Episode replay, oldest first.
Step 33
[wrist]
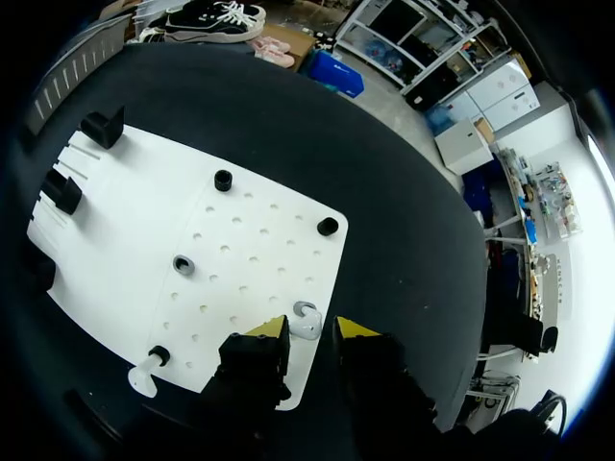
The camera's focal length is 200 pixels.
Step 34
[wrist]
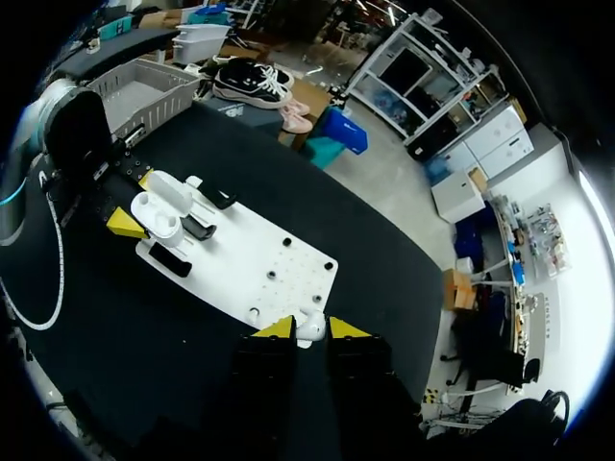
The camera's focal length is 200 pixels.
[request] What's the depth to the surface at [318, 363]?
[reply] That's 28.0 centimeters.
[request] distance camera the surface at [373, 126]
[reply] 236.5 centimeters.
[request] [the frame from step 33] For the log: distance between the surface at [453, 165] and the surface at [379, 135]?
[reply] Somewhere around 238.7 centimeters.
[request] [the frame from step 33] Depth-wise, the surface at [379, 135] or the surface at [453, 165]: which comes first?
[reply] The surface at [379, 135] sits closer.
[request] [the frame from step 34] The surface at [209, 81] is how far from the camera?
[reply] About 55.0 centimeters.
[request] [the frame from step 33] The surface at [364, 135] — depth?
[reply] Estimated at 21.5 centimeters.
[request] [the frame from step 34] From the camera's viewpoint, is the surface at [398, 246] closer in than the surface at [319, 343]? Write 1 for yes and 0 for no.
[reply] 0
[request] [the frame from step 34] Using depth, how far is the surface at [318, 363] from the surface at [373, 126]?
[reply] They're about 285.7 centimeters apart.
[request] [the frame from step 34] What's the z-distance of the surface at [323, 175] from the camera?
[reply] Roughly 43.0 centimeters from the viewpoint.
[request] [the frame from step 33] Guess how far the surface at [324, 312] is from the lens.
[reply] 13.8 centimeters.
